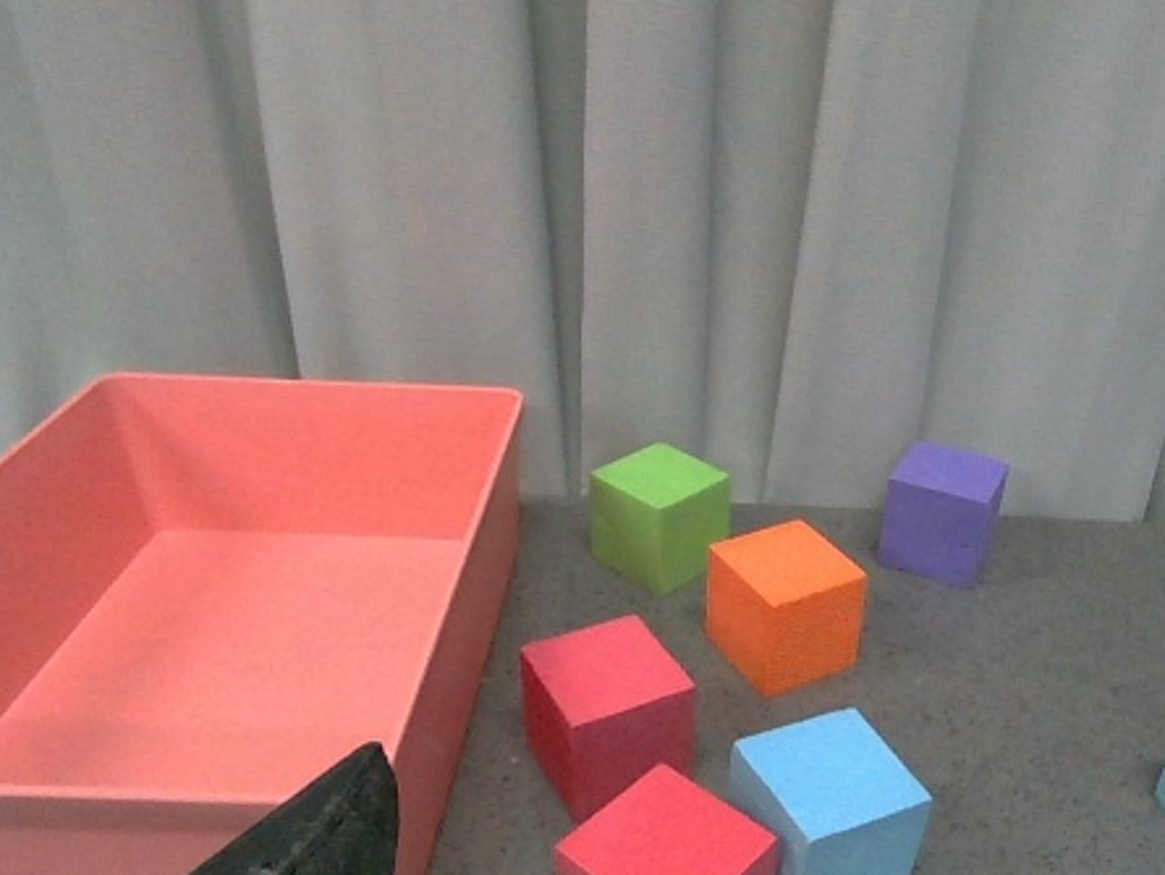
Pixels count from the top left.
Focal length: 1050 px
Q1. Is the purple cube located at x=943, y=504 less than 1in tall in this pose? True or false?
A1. False.

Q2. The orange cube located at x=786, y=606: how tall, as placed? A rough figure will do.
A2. 2in.

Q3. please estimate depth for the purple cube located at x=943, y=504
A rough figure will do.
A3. 24in.

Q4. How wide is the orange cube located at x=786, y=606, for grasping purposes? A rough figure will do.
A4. 4in.

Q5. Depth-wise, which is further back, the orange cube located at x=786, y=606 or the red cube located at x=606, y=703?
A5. The orange cube.

